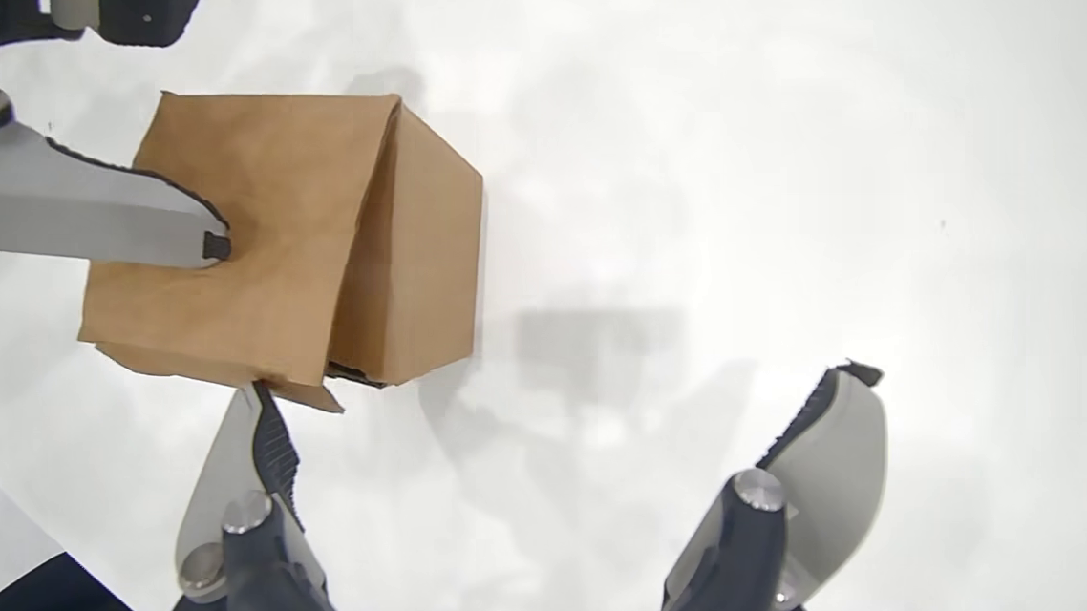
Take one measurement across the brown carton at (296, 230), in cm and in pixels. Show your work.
Actual span: about 7.5 cm
Endpoints: (266, 381), (323, 97)
Span in pixels = sqrt((323 - 266)^2 + (381 - 97)^2) = 290 px
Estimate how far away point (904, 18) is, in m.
0.16
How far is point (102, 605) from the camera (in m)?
0.71
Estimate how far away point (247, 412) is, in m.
0.10
